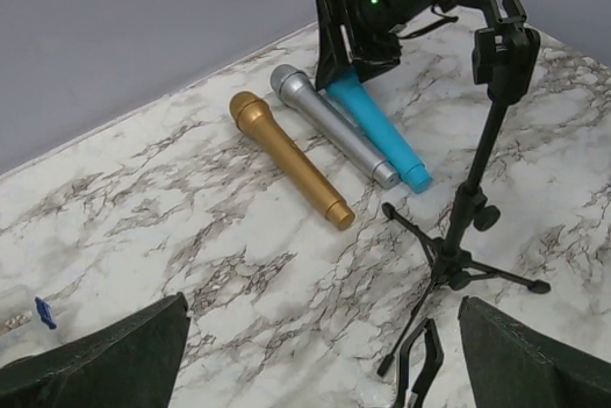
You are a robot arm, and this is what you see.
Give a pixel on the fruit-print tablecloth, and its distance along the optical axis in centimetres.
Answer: This photo doesn't show any fruit-print tablecloth.
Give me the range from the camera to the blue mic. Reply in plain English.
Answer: The distance between the camera and the blue mic comes out to 56.2cm.
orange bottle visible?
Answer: nope
